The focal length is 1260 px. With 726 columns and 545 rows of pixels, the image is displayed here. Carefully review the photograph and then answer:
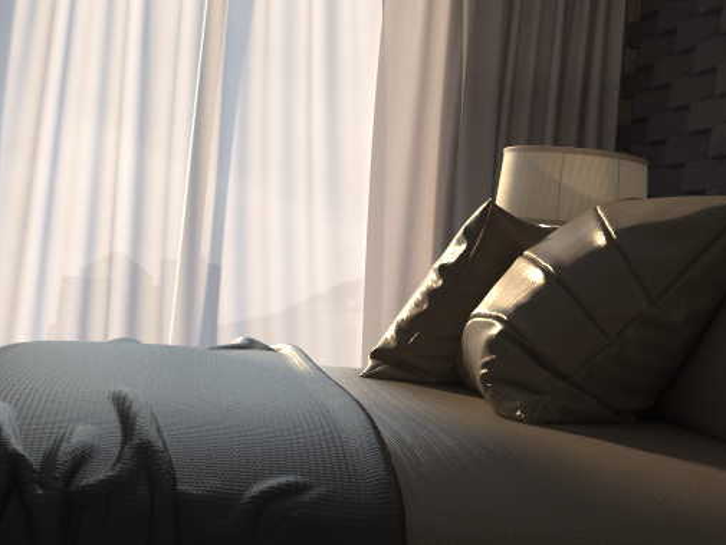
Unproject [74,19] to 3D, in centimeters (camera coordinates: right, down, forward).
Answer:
(-101, -89, 443)

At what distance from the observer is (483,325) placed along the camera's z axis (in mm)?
2131

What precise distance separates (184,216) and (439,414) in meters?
2.79

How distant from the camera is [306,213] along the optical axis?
4693 mm

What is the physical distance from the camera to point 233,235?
4.66m

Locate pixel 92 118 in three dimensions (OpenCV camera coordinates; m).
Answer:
(-0.95, -0.54, 4.47)

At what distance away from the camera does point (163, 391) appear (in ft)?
5.86

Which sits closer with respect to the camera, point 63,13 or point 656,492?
point 656,492

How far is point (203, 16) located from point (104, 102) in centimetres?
48

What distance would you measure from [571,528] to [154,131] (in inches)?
130

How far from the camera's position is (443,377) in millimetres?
2541

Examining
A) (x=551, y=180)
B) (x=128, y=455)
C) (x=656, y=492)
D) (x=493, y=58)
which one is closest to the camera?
(x=128, y=455)

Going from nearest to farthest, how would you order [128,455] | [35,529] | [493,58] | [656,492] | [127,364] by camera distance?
[35,529], [128,455], [656,492], [127,364], [493,58]

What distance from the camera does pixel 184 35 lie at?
15.1 ft

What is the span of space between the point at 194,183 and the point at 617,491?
3.23m

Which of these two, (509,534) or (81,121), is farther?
(81,121)

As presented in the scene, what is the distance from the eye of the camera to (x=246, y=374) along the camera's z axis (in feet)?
7.03

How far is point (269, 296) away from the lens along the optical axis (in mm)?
4686

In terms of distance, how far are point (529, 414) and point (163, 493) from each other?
0.79 m

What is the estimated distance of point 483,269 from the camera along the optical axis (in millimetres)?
2444

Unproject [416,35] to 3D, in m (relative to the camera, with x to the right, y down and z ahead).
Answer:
(0.20, -0.91, 4.79)

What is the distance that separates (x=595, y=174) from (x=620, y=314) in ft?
5.25

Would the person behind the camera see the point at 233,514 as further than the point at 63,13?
No
